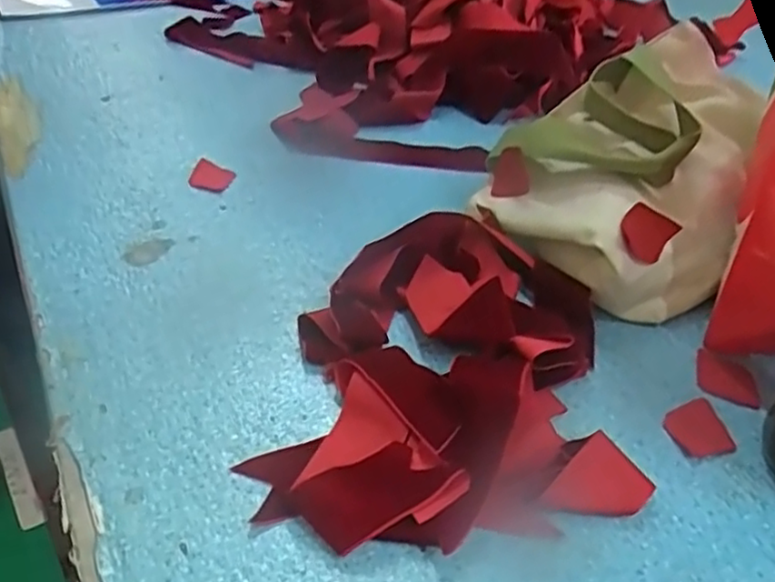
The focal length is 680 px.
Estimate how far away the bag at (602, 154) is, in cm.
49.2
